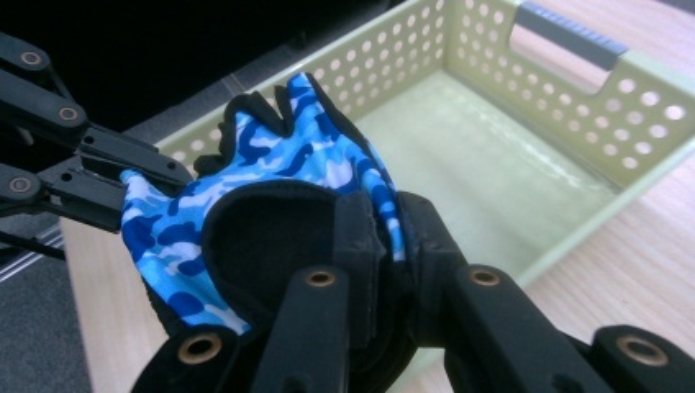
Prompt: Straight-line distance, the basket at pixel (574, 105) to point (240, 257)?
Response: Estimated: 26.9 cm.

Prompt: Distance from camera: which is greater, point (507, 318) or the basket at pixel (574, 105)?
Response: The basket at pixel (574, 105) is the farther one.

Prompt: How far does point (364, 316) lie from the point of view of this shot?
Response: About 7.1 cm from the camera.

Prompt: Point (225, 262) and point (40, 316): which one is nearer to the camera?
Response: Point (225, 262) is nearer.

